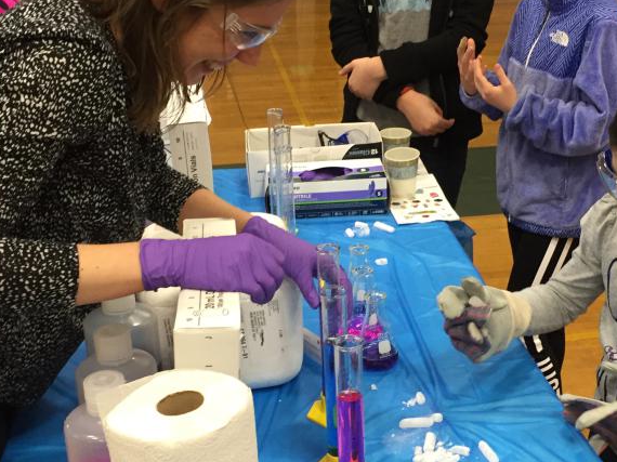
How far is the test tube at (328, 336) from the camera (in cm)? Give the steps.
Edge pixels: (329, 244), (334, 455)
Real size ≈ 32.6 cm
Apparent size = √((334 - 329)² + (455 - 244)²) = 211 px
Focal length ≈ 920 px
Depth = focal length × real size / apparent size = 920 × 32.6 / 211 = 142.1 cm
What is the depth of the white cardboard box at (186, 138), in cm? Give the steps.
Edge pixels: (200, 88), (204, 187)
Real size ≈ 24.2 cm
Apparent size = √((204 - 200)² + (187 - 88)²) = 99 px
Depth = focal length × real size / apparent size = 920 × 24.2 / 99 = 224.9 cm
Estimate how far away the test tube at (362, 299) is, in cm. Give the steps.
Edge pixels: (362, 264), (361, 336)
Real size ≈ 12.6 cm
Apparent size = √((362 - 361)² + (336 - 264)²) = 72 px
Depth = focal length × real size / apparent size = 920 × 12.6 / 72 = 161.0 cm
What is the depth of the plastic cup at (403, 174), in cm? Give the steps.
Edge pixels: (400, 146), (400, 201)
Real size ≈ 14.1 cm
Apparent size = 201 - 146 = 55 px
Depth = focal length × real size / apparent size = 920 × 14.1 / 55 = 235.9 cm
